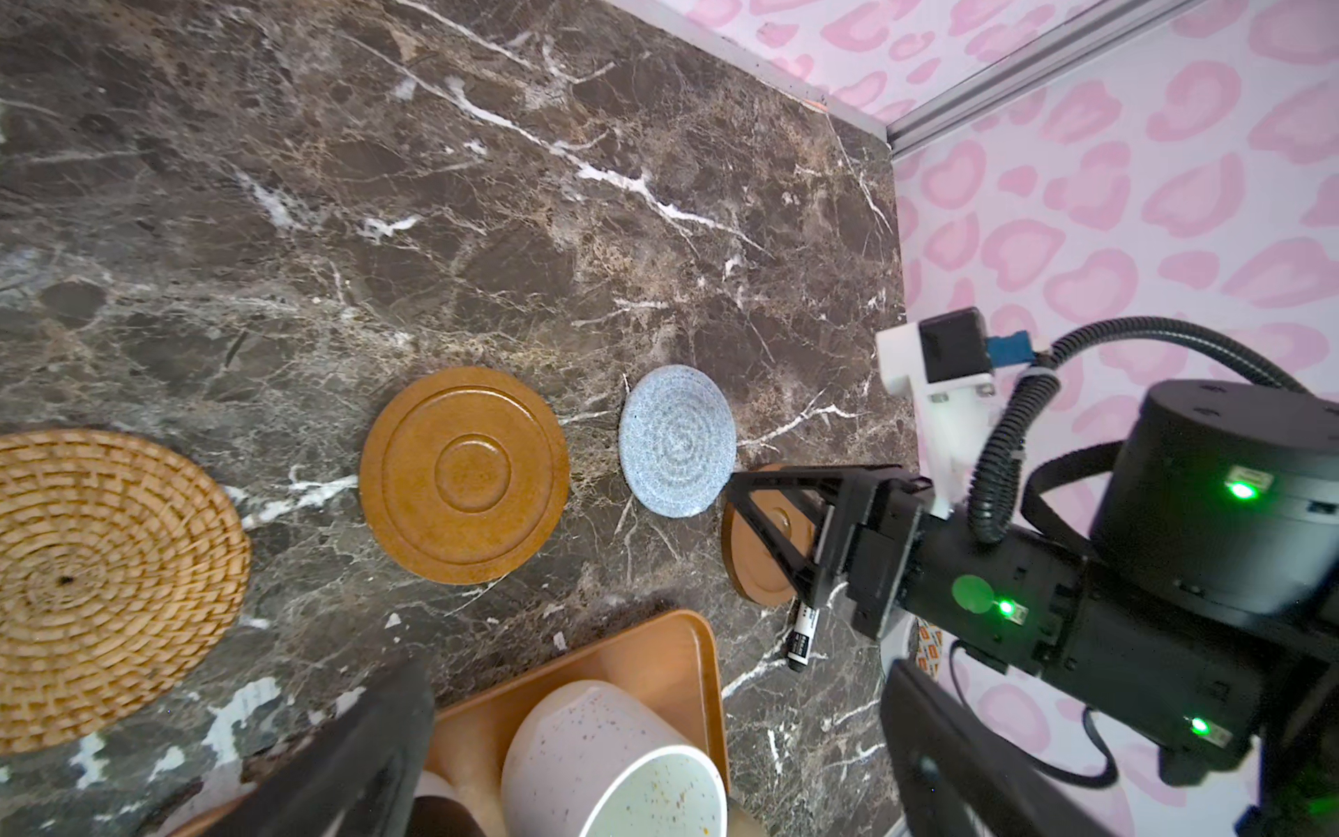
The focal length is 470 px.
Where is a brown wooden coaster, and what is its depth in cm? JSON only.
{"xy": [462, 472], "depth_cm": 25.3}
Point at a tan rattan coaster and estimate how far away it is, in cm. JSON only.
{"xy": [123, 542], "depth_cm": 18.2}
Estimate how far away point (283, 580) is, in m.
0.213
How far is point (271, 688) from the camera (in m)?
0.208
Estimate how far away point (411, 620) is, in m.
0.242
